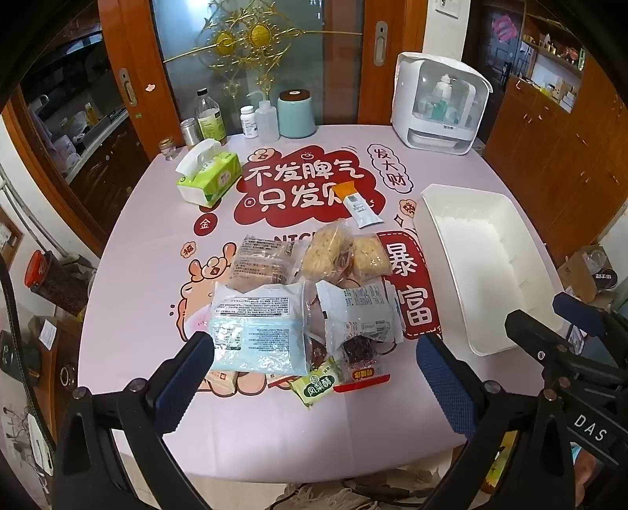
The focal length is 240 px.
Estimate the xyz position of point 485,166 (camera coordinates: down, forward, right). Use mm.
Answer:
(-331, 604, 578)

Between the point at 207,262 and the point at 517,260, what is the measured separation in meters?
0.64

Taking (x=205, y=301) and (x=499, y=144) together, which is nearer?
(x=205, y=301)

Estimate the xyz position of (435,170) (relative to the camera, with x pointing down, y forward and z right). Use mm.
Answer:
(-266, 573, 341)

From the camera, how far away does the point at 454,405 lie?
0.07 meters

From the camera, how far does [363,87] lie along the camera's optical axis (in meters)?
0.61

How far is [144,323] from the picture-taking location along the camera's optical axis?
359 millimetres

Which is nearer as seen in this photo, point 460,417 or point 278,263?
point 460,417

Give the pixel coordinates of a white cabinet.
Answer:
(440, 102)

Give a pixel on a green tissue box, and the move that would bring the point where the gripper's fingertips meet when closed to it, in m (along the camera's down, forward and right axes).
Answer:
[209, 177], offset (-0.226, 0.331, -0.221)

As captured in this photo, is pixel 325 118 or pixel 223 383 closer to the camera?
pixel 223 383

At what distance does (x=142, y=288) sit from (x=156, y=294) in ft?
0.14

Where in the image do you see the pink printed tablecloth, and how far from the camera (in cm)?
(149, 251), 44.4 cm

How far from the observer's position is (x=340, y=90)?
63.8 cm

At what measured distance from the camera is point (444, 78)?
44.5cm

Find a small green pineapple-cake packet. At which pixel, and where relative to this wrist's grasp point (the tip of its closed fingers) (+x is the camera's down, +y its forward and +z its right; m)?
(316, 384), offset (0.124, 0.167, 0.005)

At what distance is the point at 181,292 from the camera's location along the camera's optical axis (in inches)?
15.46

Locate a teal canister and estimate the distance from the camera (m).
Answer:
(295,114), 0.582 m

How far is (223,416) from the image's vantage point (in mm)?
285

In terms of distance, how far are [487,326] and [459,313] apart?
0.451 feet

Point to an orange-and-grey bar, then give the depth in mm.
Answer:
(360,203), 469 mm

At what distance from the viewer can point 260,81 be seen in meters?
0.57

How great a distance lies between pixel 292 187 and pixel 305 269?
239 mm
